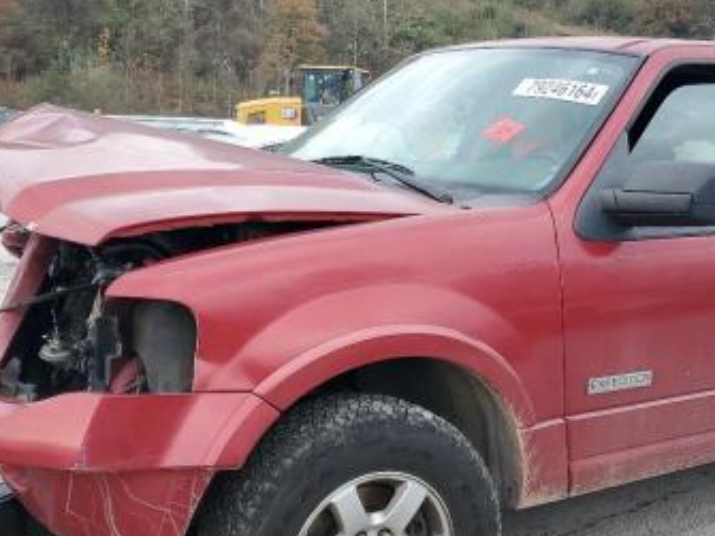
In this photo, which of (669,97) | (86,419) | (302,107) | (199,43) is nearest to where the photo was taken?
(86,419)

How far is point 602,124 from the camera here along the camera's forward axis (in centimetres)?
349

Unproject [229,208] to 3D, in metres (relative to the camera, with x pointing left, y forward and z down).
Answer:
(0.32, 2.77, -0.15)

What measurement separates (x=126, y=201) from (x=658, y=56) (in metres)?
1.97

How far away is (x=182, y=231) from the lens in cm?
293

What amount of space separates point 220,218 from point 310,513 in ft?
2.62

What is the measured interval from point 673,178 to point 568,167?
39 centimetres

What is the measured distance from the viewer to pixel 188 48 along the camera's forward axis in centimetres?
6235

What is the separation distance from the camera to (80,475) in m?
2.64

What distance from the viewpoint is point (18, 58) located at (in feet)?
192

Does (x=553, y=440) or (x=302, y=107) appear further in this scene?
(x=302, y=107)

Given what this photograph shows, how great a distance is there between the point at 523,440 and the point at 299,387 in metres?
0.84

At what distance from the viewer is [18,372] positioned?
3203 millimetres

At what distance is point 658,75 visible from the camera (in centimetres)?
365

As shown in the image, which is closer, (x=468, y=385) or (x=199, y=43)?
(x=468, y=385)

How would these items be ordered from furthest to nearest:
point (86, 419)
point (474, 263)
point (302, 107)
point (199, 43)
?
point (199, 43)
point (302, 107)
point (474, 263)
point (86, 419)

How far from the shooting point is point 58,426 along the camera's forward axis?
2.60 meters

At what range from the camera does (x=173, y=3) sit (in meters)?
65.2

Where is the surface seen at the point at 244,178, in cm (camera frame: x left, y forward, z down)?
(32, 307, -25)

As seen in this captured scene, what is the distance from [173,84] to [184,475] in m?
58.3

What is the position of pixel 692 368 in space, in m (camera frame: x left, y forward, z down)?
(-1.16, 3.57, 0.34)

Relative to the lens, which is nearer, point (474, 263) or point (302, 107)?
point (474, 263)

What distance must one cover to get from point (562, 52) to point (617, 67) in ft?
1.01
